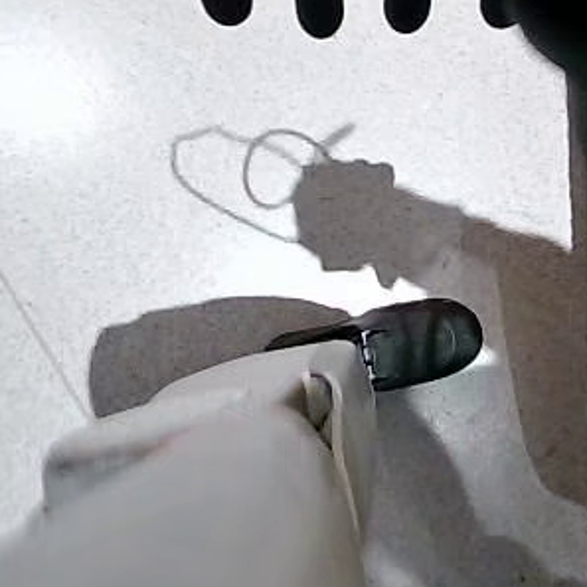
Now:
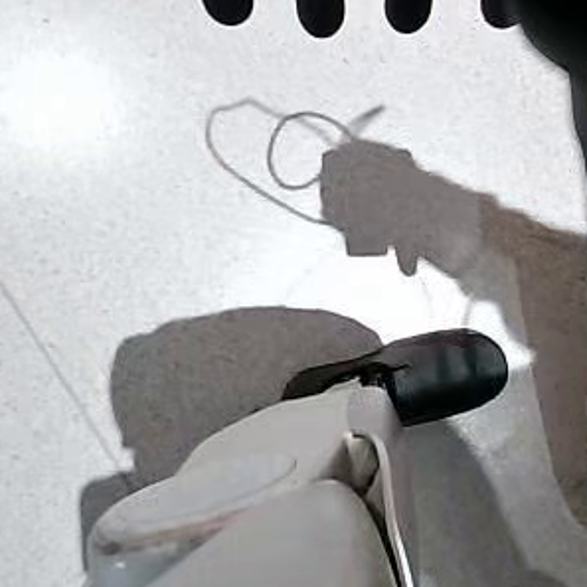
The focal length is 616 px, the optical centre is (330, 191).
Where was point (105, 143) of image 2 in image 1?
[92, 106]
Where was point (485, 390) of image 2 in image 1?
[457, 361]
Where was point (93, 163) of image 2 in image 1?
[79, 125]
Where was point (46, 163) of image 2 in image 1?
[31, 123]
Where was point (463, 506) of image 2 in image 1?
[434, 472]
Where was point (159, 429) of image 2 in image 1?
[135, 390]
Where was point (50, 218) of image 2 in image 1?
[33, 178]
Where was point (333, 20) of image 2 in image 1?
on the gripper
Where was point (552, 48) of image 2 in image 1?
on the gripper
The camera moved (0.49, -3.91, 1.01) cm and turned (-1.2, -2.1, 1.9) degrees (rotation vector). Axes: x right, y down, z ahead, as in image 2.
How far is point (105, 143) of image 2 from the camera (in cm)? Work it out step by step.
In image 1: (92, 106)
Lens distortion: small
Corrected for the turn = (92, 106) rotated by (1.2, 2.1, -1.9) degrees = (114, 102)
Disparity in y = 102 - 143 = -41 px
Pixels from centre = 102 - 191 = -89 px
Depth = (focal length * move down - pixels from centre * move ahead) / disparity = (616 * (-3.91) - (-89) * 1.01) / (-41) = (-2408.56 - (-89.89)) / (-41) = -2318.67 / (-41) = 56.6 cm
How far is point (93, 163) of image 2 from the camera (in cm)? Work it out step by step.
In image 1: (79, 125)
Lens distortion: small
Corrected for the turn = (79, 125) rotated by (1.2, 2.1, -1.9) degrees = (102, 121)
Disparity in y = 121 - 163 = -42 px
Pixels from centre = 121 - 191 = -70 px
Depth = (focal length * move down - pixels from centre * move ahead) / disparity = (616 * (-3.91) - (-70) * 1.01) / (-42) = (-2408.56 - (-70.7)) / (-42) = -2337.86 / (-42) = 55.7 cm
